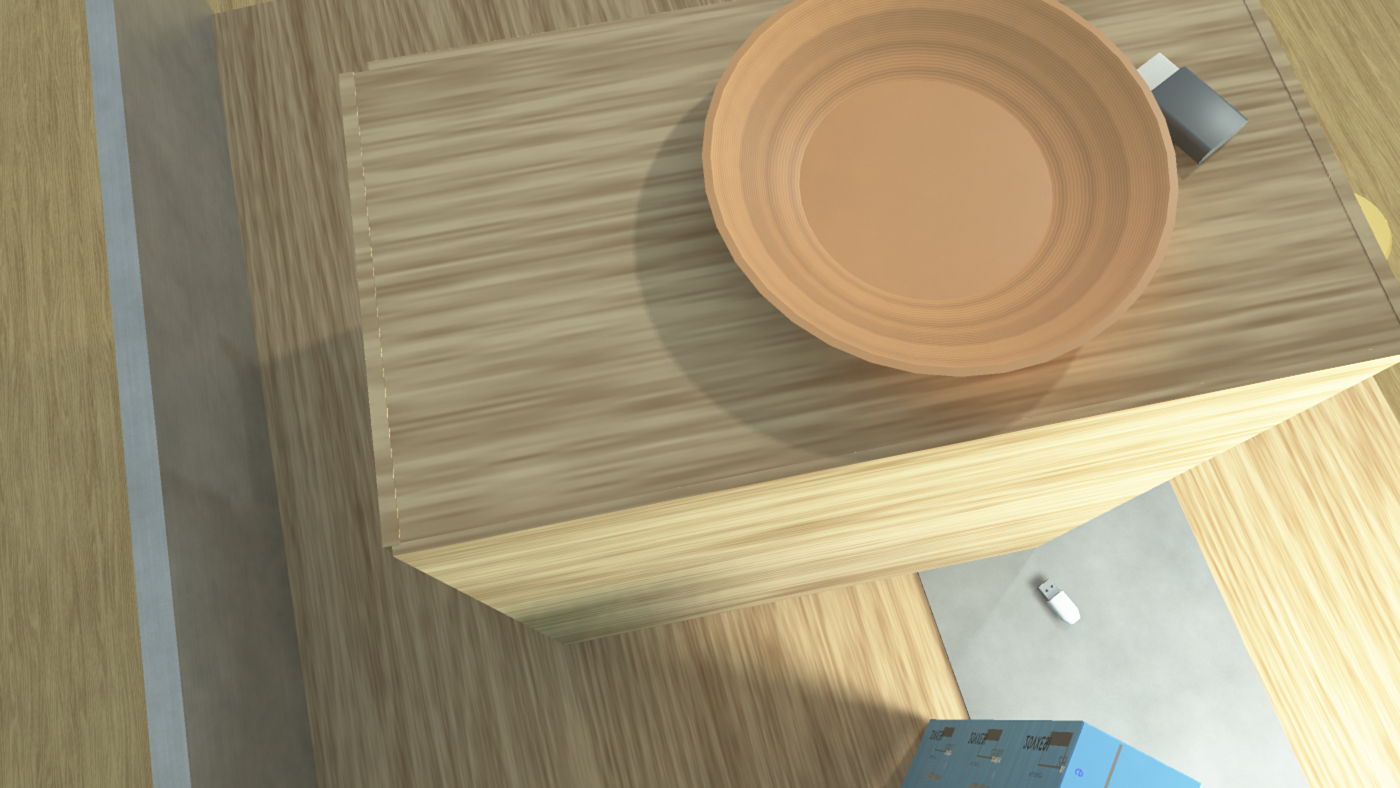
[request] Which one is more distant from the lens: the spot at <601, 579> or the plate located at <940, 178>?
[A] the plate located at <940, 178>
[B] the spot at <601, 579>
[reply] [B] the spot at <601, 579>
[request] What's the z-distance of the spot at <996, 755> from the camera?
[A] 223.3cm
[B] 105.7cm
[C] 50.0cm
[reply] [C] 50.0cm
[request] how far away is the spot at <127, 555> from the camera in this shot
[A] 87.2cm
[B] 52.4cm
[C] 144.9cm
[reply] [C] 144.9cm
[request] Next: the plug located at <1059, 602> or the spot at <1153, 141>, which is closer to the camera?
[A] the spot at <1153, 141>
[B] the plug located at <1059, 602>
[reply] [A] the spot at <1153, 141>
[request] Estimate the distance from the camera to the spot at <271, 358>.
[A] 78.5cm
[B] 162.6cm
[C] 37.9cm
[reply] [A] 78.5cm
